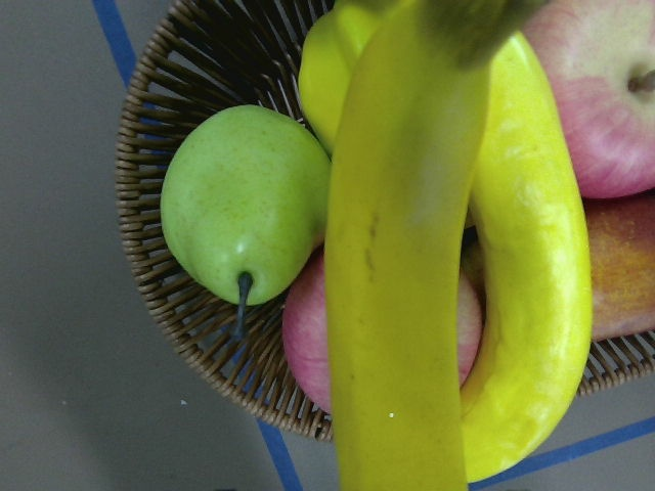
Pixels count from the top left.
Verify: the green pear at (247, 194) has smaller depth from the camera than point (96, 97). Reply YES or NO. YES
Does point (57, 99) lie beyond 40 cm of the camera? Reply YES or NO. NO
